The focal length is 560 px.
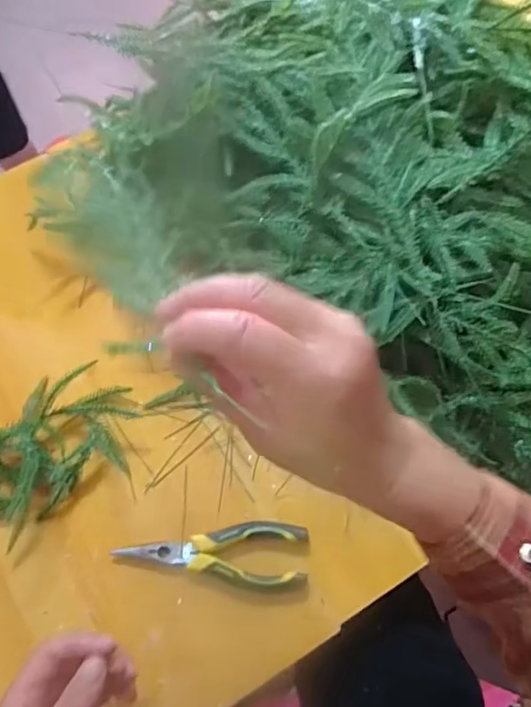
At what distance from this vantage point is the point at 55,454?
0.49m

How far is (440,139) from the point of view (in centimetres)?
47.1

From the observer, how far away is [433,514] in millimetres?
262

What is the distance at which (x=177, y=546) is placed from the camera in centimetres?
45.4

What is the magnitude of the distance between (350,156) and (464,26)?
151mm

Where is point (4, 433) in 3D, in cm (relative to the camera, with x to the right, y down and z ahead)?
(-22.7, 7.1, 49.7)

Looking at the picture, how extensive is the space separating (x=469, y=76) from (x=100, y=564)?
508mm

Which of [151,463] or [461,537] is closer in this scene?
[461,537]

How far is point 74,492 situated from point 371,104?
407mm

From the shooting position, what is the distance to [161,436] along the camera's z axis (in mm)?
508

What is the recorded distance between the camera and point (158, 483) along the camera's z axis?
1.612 feet

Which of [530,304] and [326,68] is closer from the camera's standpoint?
[530,304]

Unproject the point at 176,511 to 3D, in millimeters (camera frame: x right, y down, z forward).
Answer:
(-77, 138, 481)

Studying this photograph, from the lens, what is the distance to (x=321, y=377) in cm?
21.8

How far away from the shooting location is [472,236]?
43.4cm

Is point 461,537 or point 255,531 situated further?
point 255,531

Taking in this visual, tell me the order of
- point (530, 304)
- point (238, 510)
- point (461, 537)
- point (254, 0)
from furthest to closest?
point (254, 0)
point (238, 510)
point (530, 304)
point (461, 537)

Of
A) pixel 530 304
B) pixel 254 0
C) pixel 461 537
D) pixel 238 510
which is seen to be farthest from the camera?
pixel 254 0

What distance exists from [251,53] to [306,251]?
0.18m

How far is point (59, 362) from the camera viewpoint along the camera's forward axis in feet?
1.82

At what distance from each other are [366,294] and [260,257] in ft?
0.34

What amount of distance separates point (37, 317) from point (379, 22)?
416 millimetres

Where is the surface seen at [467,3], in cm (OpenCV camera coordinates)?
(18.2, -31.2, 51.7)
